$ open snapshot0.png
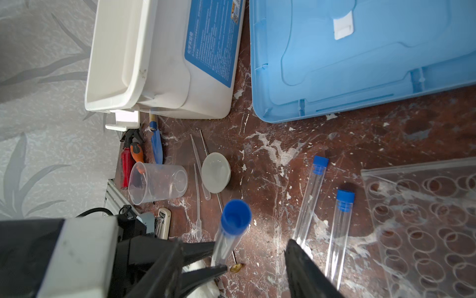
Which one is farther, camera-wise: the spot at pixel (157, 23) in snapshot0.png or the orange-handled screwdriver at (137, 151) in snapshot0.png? the orange-handled screwdriver at (137, 151) in snapshot0.png
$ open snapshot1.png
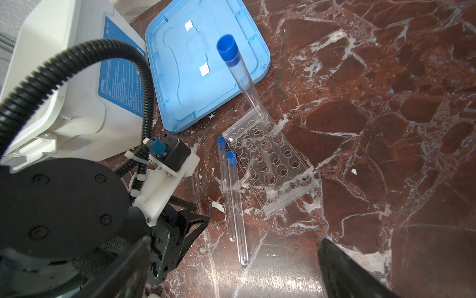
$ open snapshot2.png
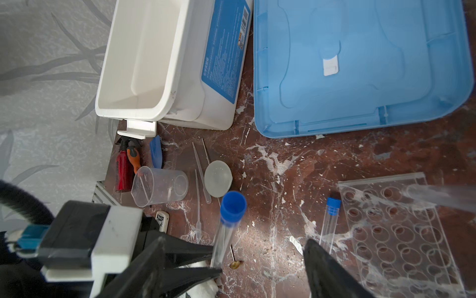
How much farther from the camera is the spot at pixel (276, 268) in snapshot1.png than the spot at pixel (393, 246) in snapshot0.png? 2.6 inches
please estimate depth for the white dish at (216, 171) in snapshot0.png roughly 11.8 inches
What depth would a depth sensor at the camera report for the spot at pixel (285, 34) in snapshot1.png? roughly 11.8 inches
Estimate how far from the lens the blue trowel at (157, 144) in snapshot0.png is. roughly 18.1 inches
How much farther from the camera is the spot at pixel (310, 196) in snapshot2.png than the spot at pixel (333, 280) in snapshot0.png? 2.4 inches
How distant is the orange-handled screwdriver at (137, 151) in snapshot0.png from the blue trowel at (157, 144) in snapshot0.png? roughly 3.7 inches
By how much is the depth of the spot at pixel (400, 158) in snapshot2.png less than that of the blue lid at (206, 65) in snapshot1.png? 5.9 inches
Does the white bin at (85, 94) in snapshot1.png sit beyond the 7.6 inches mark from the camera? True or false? true
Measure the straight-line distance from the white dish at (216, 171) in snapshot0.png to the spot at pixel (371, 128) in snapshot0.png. roughly 8.8 inches
